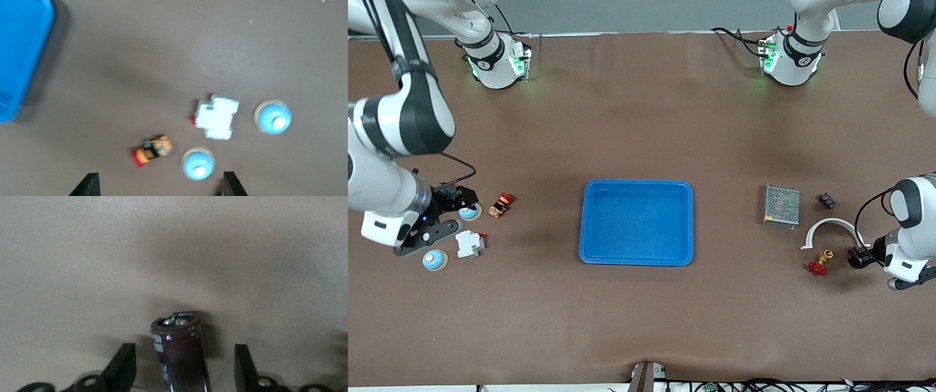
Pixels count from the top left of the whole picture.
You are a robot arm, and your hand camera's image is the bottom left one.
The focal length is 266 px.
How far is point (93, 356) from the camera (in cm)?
17.0
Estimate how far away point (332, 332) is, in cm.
16.8
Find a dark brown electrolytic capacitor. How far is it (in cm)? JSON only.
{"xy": [183, 366], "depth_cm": 14.1}
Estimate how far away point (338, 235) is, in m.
0.159
